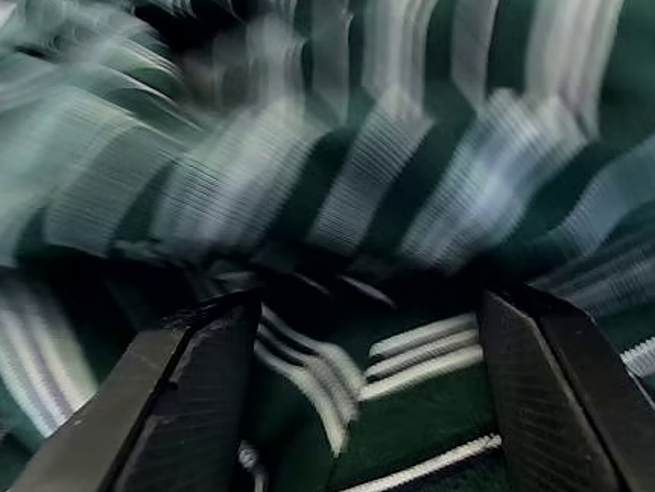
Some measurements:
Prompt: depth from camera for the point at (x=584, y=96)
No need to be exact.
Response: 3 inches

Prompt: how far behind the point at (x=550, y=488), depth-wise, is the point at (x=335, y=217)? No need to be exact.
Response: 1 inch

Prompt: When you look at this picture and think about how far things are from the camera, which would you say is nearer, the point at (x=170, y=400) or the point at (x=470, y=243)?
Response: the point at (x=170, y=400)

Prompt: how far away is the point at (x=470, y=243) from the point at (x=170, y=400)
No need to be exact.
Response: 2 inches

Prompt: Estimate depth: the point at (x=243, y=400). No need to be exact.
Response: 3 inches

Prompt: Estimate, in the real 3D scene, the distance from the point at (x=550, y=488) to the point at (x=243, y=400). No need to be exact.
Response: 2 inches

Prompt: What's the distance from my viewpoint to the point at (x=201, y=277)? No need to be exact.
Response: 4 inches

